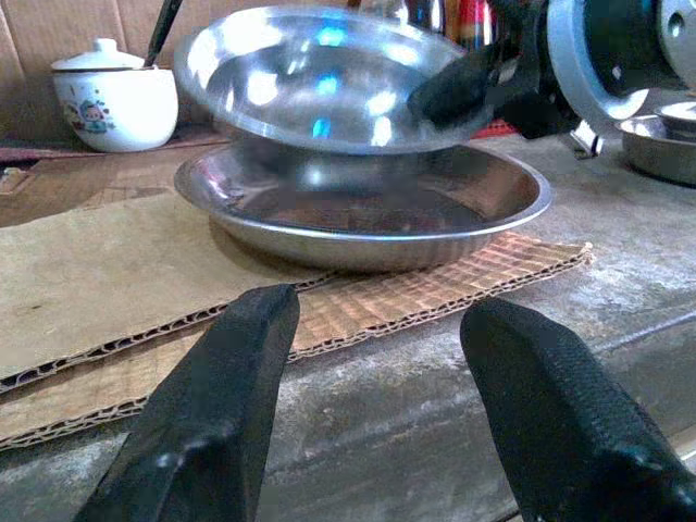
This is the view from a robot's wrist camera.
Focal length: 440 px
(1) what is distance of the bowl at (317, 77) to the camera
Use cm. Leave out the unit.
Solution: 23.9
(2) the camera and point (263, 174) more than 10 cm apart?
Solution: yes
(3) How far does point (406, 111) lie from the point of view of this shot, in cm? Leave out the unit.
Solution: 23.4
(4) closer to camera: point (12, 348) or point (521, 340)?
Solution: point (521, 340)
(5) Point (407, 32) nearer to the lens than point (111, 116)?
Solution: yes
(6) How far apart, point to point, are point (521, 340) and the bowl at (317, 77), in cm? Leave out the unit.
Solution: 20.2
(7) I need the actual distance from point (111, 116) to point (407, 32), not the on-screen one. Use cm. Leave out the unit.
Solution: 33.5
